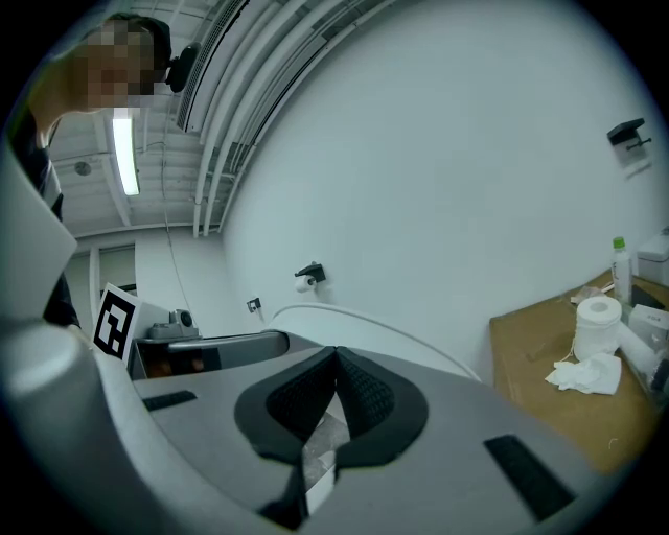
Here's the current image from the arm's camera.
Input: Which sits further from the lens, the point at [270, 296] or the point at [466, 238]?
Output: The point at [270, 296]
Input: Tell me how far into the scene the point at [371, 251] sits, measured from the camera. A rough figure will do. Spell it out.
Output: Seventy-one centimetres
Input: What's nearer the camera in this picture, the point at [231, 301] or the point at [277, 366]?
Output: The point at [277, 366]
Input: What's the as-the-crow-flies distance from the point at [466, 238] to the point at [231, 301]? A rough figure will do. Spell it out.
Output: Two hundred ninety-eight centimetres
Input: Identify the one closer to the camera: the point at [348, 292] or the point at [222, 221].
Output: The point at [348, 292]
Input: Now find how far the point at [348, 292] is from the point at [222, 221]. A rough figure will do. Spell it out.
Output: Two hundred fifty centimetres
